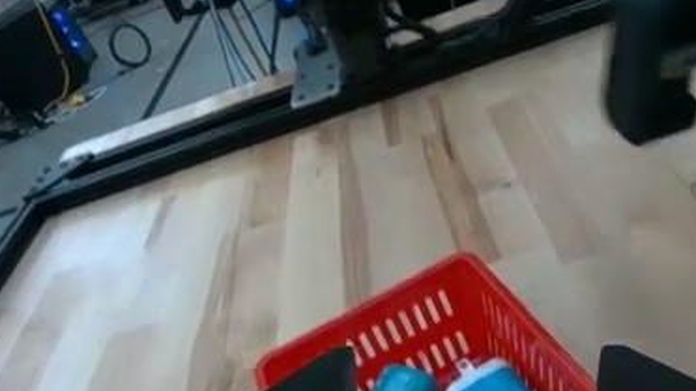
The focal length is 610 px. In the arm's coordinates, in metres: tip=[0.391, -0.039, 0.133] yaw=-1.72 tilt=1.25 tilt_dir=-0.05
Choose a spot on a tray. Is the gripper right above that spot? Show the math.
Tray: at (382, 324)
Where the gripper would land: below the picture
Gap right in the picture ≈ -0.065 m
Gap up in the picture ≈ 0.130 m
Picture right, in the arm's axes = (cos(yaw), sin(yaw)) = (cos(-1.72), sin(-1.72)) = (-0.149, -0.989)
Picture up, in the arm's axes = (-sin(yaw), cos(yaw)) = (0.989, -0.149)
Move = gap right × picture right + gap up × picture up = -0.065 × (-0.149, -0.989) + 0.130 × (0.989, -0.149) = (0.138, 0.045) m
Goal = tip + move = (0.391, -0.039) + (0.138, 0.045) = (0.529, 0.006) m
Length of the move = √(0.138² + 0.045²) = 0.145 m
Lined up (within 0.02 m)? 0.145 ≥ 0.02, so no
